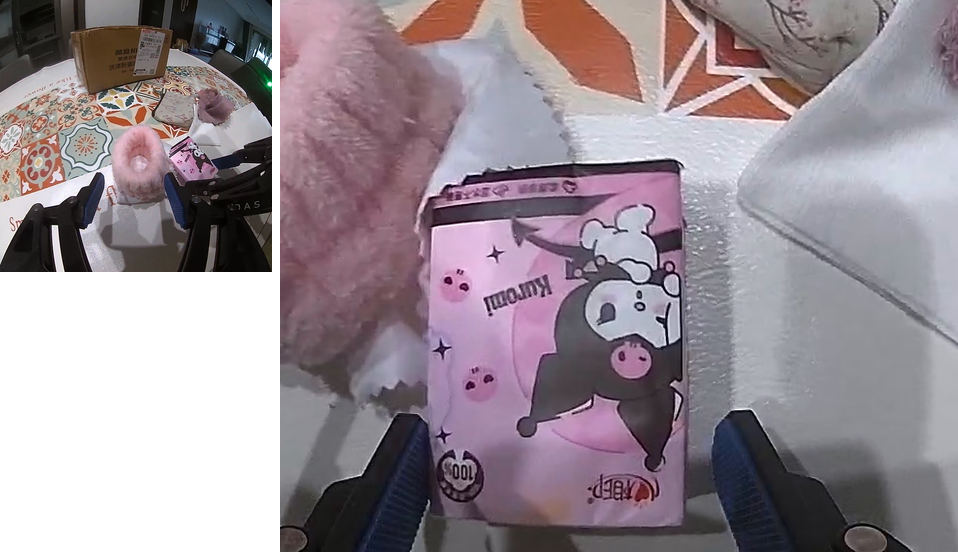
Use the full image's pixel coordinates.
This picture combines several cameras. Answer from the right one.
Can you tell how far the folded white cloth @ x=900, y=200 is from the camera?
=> 5.2 in
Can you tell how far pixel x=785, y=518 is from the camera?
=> 3.2 in
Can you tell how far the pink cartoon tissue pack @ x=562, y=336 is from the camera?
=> 4.2 in
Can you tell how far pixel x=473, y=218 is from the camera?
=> 4.5 in
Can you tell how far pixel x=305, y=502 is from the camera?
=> 5.4 in
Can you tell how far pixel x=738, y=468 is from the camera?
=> 4.0 in
